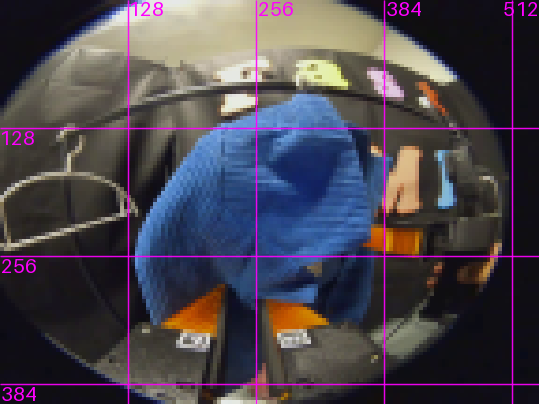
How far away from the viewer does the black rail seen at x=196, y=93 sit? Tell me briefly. About 0.161 m.
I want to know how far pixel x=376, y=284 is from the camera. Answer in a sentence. It's 0.605 m away.
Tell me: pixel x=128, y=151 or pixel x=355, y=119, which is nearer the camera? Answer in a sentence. Pixel x=128, y=151 is in front.
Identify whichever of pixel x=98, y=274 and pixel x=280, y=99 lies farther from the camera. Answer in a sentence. I think pixel x=280, y=99.
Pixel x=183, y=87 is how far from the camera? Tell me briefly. Close to 0.659 m.
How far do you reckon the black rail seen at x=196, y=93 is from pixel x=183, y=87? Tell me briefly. approx 0.800 m
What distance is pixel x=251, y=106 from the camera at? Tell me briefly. Roughly 0.617 m from the viewpoint.
